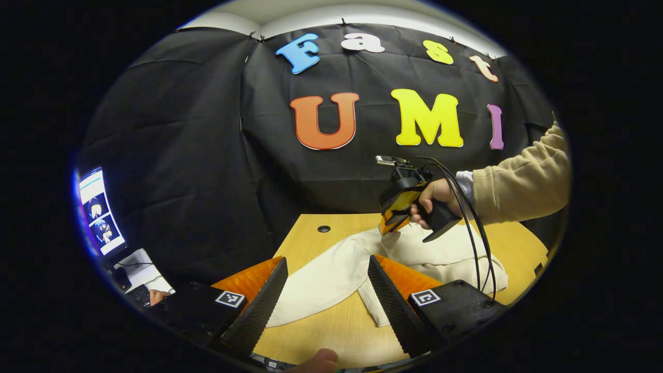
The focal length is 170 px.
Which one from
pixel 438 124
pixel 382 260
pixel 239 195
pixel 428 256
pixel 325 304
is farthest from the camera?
pixel 239 195

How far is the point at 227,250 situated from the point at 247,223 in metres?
0.208

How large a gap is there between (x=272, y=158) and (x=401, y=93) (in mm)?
691

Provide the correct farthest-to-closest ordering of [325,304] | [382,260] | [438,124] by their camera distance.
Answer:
[438,124] > [325,304] > [382,260]

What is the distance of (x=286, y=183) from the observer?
79.1 centimetres

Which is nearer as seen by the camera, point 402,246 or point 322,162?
point 402,246

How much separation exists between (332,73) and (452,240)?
94.9cm

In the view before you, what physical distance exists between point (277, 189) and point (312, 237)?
35.8 centimetres

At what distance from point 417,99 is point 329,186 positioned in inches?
24.43

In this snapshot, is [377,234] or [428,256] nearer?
[428,256]

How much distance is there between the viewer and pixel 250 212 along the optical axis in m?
0.794

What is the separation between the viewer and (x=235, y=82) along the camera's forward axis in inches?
23.04

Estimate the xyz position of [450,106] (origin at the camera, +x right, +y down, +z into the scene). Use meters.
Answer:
(0.557, -0.442, 0.525)

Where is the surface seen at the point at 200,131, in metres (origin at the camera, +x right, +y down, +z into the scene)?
(-0.585, -0.299, 0.526)

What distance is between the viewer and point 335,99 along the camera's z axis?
639 millimetres

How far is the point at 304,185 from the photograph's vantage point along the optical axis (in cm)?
77.4

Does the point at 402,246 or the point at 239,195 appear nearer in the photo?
the point at 402,246

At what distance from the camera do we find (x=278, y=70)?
0.622m

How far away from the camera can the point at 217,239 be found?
648 mm

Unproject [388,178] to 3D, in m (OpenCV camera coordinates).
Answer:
(0.252, -0.060, 0.687)

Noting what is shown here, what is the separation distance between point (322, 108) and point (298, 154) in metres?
0.264

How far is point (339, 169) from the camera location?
720 millimetres

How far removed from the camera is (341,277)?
1.231 ft
